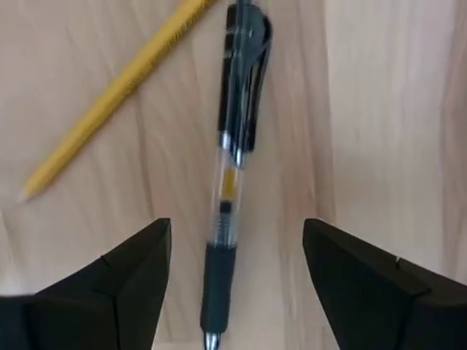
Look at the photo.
Input: How far would my fingertips travel in a straight line to get to the yellow pencil at pixel [102, 108]?
Output: 6.7 cm.
Input: For the pen at pixel [249, 28], what's the left/right correction for the gripper?
Output: Right 0.4 cm.
Input: Estimate how much forward motion is left before the fingertips draw even with the pen at pixel [249, 28].
Output: 2.0 cm.
